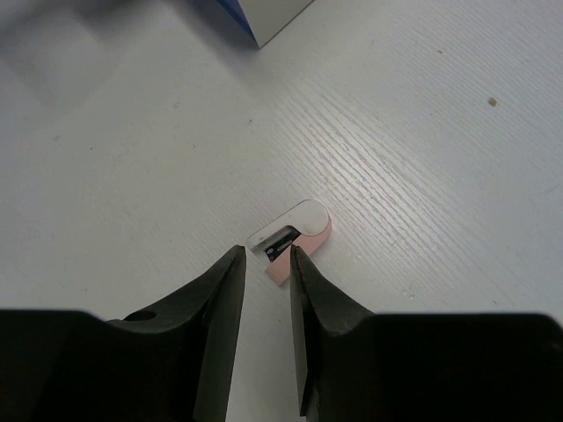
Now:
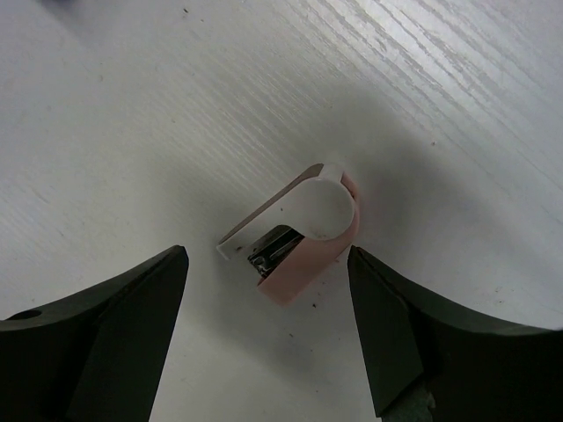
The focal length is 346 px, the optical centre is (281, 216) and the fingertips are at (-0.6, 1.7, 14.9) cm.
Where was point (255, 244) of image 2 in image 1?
[271, 237]
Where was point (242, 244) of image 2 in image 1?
[263, 236]
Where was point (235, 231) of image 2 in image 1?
[260, 229]
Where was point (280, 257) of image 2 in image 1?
[282, 249]
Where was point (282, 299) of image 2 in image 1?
[278, 282]
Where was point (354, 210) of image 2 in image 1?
[329, 219]
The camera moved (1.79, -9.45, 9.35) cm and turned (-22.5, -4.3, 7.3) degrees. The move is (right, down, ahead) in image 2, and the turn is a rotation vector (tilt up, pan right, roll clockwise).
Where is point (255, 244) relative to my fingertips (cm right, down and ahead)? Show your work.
Match in image 1: (271, 237)
Lens distortion: small
Corrected for the turn = (271, 237) rotated by (22.5, 4.3, -7.3) degrees = (291, 96)
Parallax in y = 96 - 244 = -148 px
Pixels from centre = 96 - 216 = -120 px
Depth = (focal length * move down - pixels from centre * move ahead) / parallax = (346 * (-9.45) - (-120) * 9.35) / (-148) = (-3269.7 - (-1122)) / (-148) = -2147.7 / (-148) = 14.5 cm
Right of the camera = (x - centre x) * depth / focal length = (255 - 281) * 14.5 / 346 = -1.1 cm
Down from the camera = (y - centre y) * depth / focal length = (244 - 216) * 14.5 / 346 = 1.2 cm
Offset = (right, down, depth) - fingertips = (-1.1, 1.2, 14.5) - (-0.6, 1.7, 14.9) = (-0.5, -0.5, -0.4) cm
Would the fingertips close on that exact spot? yes
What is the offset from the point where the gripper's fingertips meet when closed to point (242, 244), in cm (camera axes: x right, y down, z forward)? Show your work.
Match in image 1: (263, 236)
Lens distortion: small
Corrected for the turn = (263, 236) rotated by (22.5, 4.3, -7.3) degrees = (283, 97)
Parallax in y = 97 - 244 = -147 px
Pixels from centre = 97 - 216 = -119 px
Depth = (focal length * move down - pixels from centre * move ahead) / parallax = (346 * (-9.45) - (-119) * 9.35) / (-147) = (-3269.7 - (-1112.65)) / (-147) = -2157.05 / (-147) = 14.7 cm
Right of the camera = (x - centre x) * depth / focal length = (242 - 281) * 14.7 / 346 = -1.7 cm
Down from the camera = (y - centre y) * depth / focal length = (244 - 216) * 14.7 / 346 = 1.2 cm
Offset = (right, down, depth) - fingertips = (-1.7, 1.2, 14.7) - (-0.6, 1.7, 14.9) = (-1.1, -0.5, -0.2) cm
Would the fingertips close on that exact spot? yes
